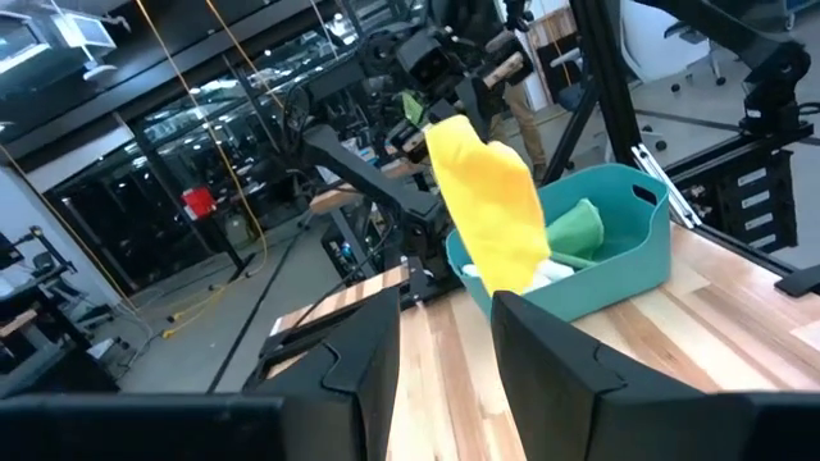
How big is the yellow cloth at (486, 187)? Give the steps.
Actual size ~ 19.0 cm
Endpoints: (455, 117), (530, 282)
Apparent size = sqrt((530 - 455)**2 + (282 - 117)**2) = 181 px
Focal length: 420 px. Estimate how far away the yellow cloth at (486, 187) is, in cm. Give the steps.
Depth = focal length * actual size / apparent size = 420 * 19.0 / 181 = 44.1 cm
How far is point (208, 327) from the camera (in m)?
3.657
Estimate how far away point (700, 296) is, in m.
0.479
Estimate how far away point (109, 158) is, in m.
4.378
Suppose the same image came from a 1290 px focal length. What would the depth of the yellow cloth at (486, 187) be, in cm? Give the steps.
Depth = focal length * actual size / apparent size = 1290 * 19.0 / 181 = 135.4 cm
